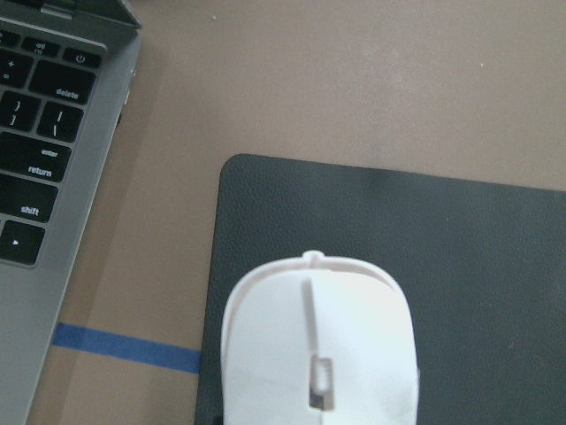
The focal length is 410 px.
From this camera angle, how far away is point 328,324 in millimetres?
156

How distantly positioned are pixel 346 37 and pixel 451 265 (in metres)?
0.13

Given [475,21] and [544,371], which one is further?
[475,21]

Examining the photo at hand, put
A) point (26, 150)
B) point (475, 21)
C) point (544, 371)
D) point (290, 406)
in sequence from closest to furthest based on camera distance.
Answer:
point (290, 406), point (26, 150), point (544, 371), point (475, 21)

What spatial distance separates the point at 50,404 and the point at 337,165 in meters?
0.17

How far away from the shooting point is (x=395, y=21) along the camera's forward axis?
0.22 meters

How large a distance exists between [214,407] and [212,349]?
0.02 metres

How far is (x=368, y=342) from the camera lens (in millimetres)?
161

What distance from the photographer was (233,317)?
168 mm

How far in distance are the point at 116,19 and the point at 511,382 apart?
25.2cm

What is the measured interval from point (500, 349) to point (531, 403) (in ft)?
0.10

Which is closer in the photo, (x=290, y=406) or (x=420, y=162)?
(x=290, y=406)

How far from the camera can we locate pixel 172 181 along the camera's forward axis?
7.62 inches

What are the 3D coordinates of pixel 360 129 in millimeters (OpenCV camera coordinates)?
(39, -43, 209)

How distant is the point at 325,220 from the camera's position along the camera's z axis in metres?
0.20

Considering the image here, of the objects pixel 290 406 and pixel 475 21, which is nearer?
pixel 290 406

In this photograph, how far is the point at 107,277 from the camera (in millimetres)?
183

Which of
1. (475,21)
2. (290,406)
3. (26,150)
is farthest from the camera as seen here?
(475,21)

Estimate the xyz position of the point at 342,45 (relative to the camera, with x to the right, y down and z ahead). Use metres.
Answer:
(0.031, -0.088, 0.215)

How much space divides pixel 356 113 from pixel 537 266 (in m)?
0.12

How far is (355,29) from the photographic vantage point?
21.8 centimetres

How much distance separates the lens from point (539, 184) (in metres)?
0.22

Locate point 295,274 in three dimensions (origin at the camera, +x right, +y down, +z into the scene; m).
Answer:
(0.005, 0.024, 0.164)
